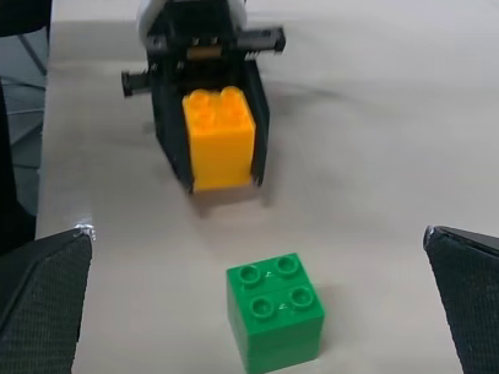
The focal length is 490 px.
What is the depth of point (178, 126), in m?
0.239
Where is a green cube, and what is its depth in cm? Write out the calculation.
Location: (275, 309)
Endpoints: (261, 261), (290, 365)
Size in the image = √((290 - 261)² + (365 - 261)²) = 108 px
Real size ≈ 4.3 cm
Depth = focal length × real size / size in the image = 490 × 4.3 / 108 = 19.5 cm
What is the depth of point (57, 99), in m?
0.337
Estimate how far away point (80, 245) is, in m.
0.095
